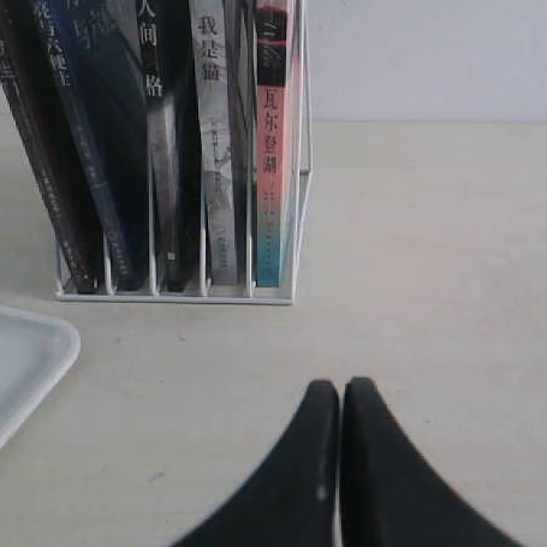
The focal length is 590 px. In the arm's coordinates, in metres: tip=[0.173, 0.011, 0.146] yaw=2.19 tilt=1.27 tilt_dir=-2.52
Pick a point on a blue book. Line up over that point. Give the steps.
Blue book: at (94, 134)
Where the gripper would land: below the image
Gap right in the image ≈ -0.148 m
Gap up in the image ≈ 0.253 m
Image right, in the arm's axes = (cos(yaw), sin(yaw)) = (cos(2.19), sin(2.19)) = (-0.580, 0.814)
Image up, in the arm's axes = (-sin(yaw), cos(yaw)) = (-0.814, -0.580)
Move = gap right × image right + gap up × image up = -0.148 × (-0.580, 0.814) + 0.253 × (-0.814, -0.580) = (-0.120, -0.267) m
Goal = tip + move = (0.173, 0.011) + (-0.120, -0.267) = (0.053, -0.256) m
Distance to move = √((-0.120)² + (-0.267)²) = 0.293 m
Lined up to begin with (within 0.02 m)? 0.293 ≥ 0.02, so no
